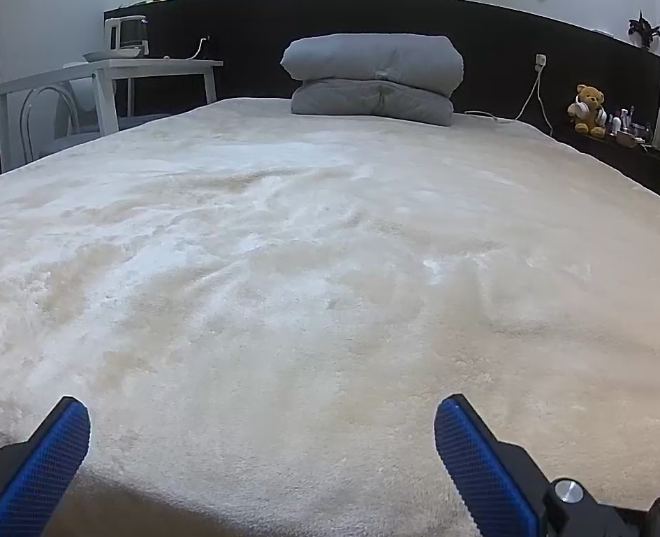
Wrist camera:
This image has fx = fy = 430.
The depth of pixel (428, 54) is 1.44m.
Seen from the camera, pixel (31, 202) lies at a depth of 0.47m.
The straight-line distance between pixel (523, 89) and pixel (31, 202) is 2.06m.
